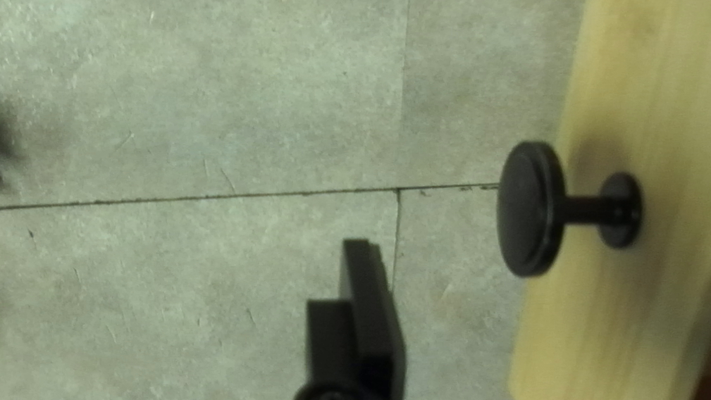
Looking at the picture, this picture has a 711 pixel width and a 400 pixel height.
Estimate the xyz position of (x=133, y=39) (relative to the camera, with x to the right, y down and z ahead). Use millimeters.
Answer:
(-77, -56, 260)

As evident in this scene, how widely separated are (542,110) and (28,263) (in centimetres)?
20.8

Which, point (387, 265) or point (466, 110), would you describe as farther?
point (387, 265)

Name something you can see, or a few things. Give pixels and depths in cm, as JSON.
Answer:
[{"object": "drawer", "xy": [681, 47], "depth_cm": 15.6}]

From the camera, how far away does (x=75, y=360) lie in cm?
30.6

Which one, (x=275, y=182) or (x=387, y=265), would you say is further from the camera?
(x=387, y=265)

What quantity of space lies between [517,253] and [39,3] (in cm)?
18.0

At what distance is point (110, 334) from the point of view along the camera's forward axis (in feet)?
0.998

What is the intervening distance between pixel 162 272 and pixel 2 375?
8.5 cm

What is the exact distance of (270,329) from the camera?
1.043ft

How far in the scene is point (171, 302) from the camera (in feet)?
0.996

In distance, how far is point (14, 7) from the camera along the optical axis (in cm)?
24.8

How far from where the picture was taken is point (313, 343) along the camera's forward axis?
0.126 metres

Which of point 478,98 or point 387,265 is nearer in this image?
point 478,98

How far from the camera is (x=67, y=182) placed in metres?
0.275

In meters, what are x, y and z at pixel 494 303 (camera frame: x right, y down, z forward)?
(0.060, 0.045, 0.334)

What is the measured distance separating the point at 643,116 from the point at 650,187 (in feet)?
0.051

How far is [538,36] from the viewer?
287 mm
